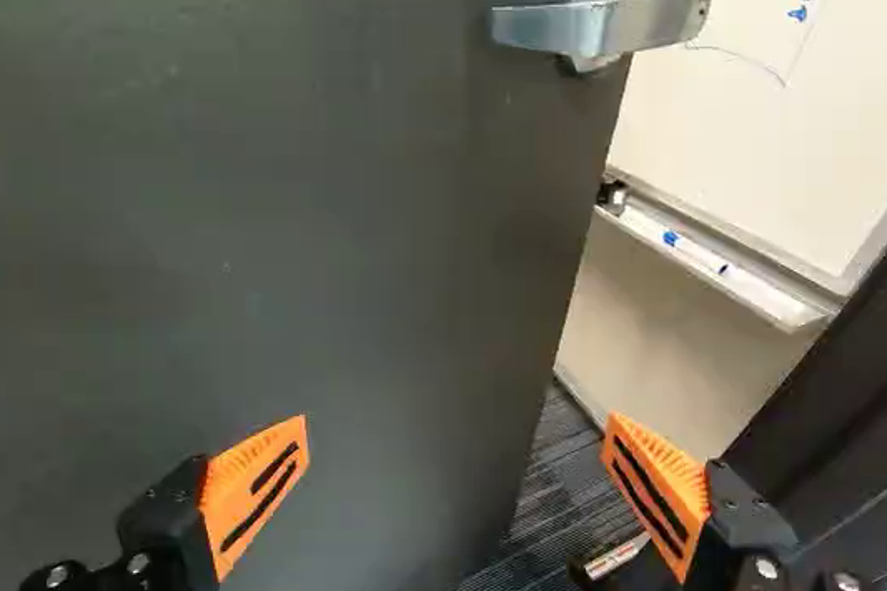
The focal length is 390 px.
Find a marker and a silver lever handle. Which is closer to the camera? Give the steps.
Marker: at (696, 253), depth ≈ 63.2 cm
Silver lever handle: at (619, 12), depth ≈ 19.8 cm
Depths: 19.8 < 63.2
Answer: silver lever handle
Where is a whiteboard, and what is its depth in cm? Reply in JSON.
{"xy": [796, 129], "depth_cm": 49.4}
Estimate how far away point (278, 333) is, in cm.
24.5
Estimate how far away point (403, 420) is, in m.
0.39
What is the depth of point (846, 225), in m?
0.48
